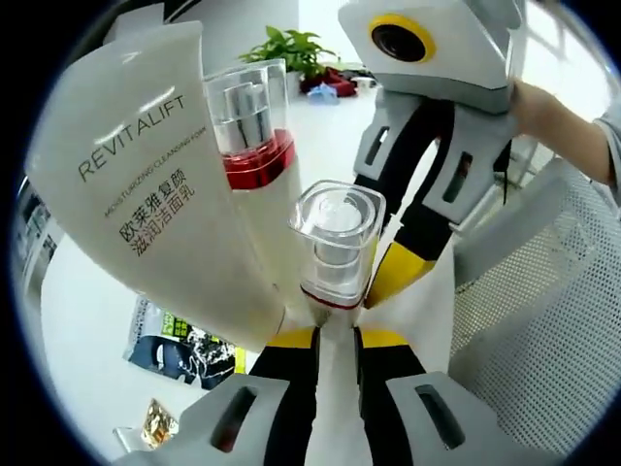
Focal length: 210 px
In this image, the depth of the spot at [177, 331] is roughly 13.8 cm.
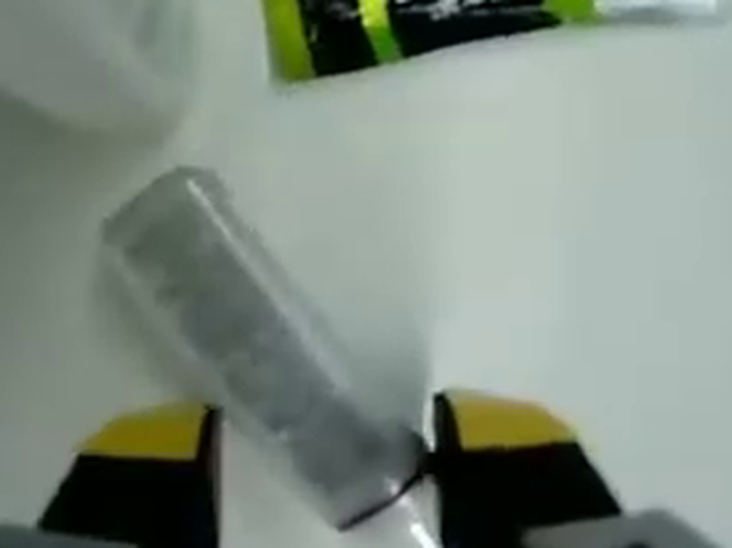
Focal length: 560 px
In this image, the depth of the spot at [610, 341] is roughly 14.7 cm.
